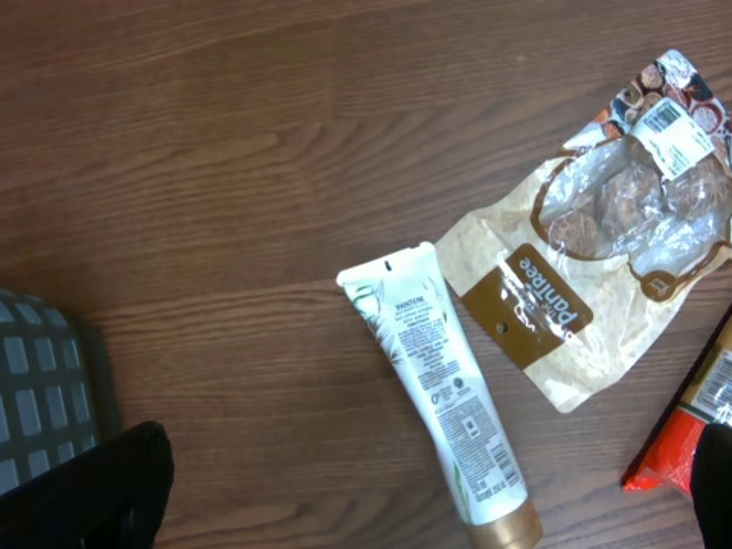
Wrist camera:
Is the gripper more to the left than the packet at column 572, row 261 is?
yes
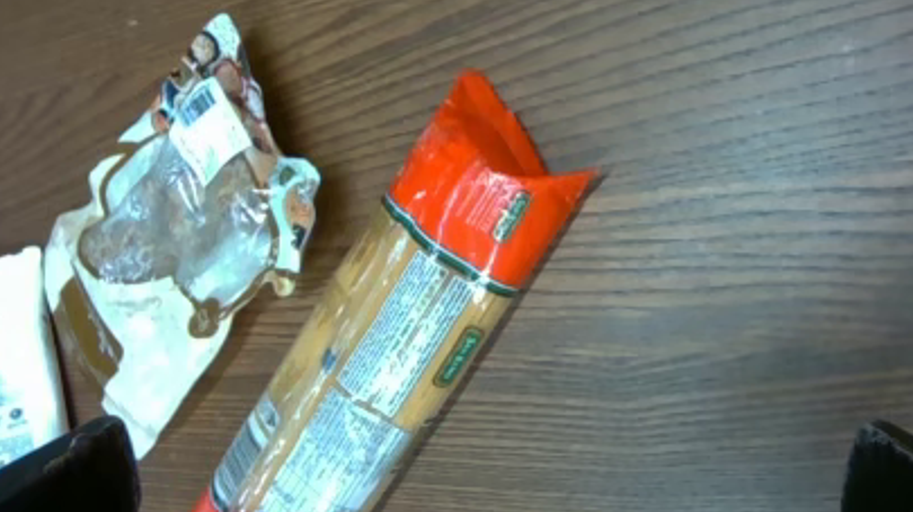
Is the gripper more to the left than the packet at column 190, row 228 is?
no
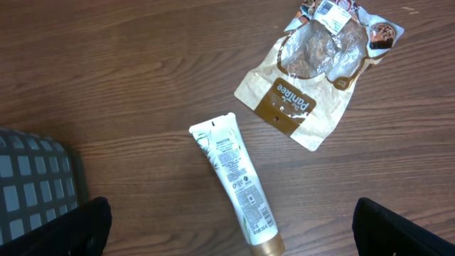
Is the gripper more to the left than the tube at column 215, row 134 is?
no
